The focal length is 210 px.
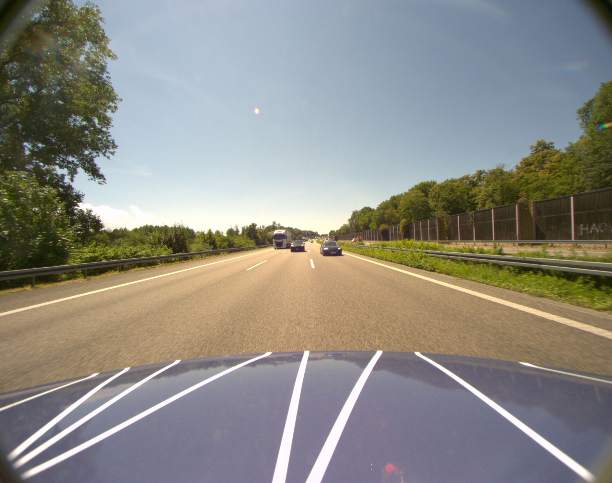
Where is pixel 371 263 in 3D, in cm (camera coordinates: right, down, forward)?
(436, 130, 1445)

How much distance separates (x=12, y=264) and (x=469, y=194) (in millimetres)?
76558

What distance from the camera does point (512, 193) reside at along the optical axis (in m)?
31.1

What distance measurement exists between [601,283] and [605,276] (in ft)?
1.97

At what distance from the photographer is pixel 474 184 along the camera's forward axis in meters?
68.6

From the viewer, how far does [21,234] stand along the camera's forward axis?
985 cm

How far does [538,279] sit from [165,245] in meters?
23.3

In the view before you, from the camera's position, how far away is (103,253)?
42.1 feet

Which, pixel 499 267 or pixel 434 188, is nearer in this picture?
pixel 499 267

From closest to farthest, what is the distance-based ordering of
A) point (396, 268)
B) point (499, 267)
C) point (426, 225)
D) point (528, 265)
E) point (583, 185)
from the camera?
1. point (528, 265)
2. point (499, 267)
3. point (396, 268)
4. point (583, 185)
5. point (426, 225)

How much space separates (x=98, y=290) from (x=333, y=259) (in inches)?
567

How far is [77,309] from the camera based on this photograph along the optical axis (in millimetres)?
5793

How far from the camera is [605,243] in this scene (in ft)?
58.9

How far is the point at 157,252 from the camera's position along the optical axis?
682 inches

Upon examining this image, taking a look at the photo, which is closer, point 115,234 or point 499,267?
point 499,267

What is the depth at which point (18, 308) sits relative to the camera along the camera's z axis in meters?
6.01

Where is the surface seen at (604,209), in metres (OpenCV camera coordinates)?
(27.08, -3.17, 19.58)

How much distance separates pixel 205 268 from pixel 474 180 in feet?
274

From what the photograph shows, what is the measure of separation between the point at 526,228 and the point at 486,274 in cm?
2859

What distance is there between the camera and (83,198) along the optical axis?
1091 inches

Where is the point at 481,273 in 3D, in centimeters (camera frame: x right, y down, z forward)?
(617, 104, 760)

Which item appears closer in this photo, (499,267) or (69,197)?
(499,267)

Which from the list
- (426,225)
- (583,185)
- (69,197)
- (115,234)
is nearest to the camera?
(115,234)
